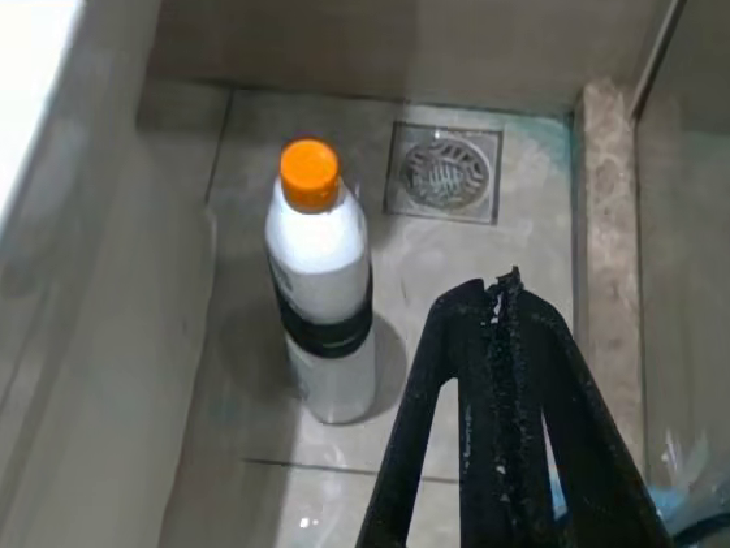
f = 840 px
**In the robot's view, is the floor drain wider than 5 cm?
a: No b: Yes**
b

**i need to know: does the cleaner go farther from the camera or closer to the camera when it's moved to the floor drain?
a: closer b: farther**
b

**Keeping the floor drain where it is, which way must the cleaner be moved to reach it, right or left?
a: right b: left**
a

